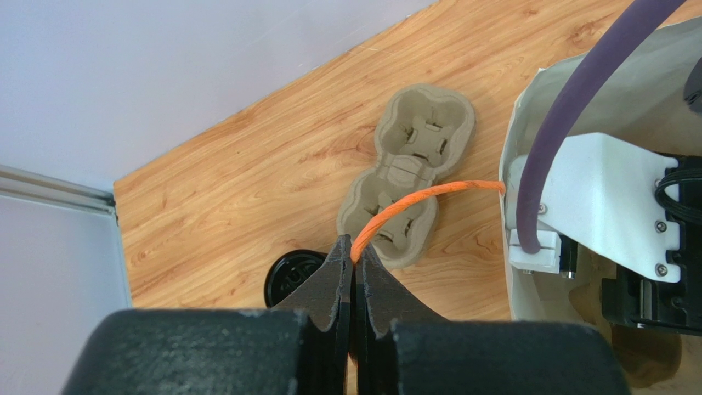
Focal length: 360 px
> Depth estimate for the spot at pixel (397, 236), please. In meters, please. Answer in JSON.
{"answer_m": 0.430}
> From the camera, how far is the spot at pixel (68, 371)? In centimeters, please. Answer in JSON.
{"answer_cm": 48.6}
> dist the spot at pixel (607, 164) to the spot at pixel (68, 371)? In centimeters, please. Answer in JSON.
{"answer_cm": 65.6}
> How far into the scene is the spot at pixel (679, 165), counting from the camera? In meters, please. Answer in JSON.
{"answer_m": 0.170}
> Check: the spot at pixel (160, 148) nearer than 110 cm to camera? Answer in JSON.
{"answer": true}
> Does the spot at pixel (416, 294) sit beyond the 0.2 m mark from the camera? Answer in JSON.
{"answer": true}
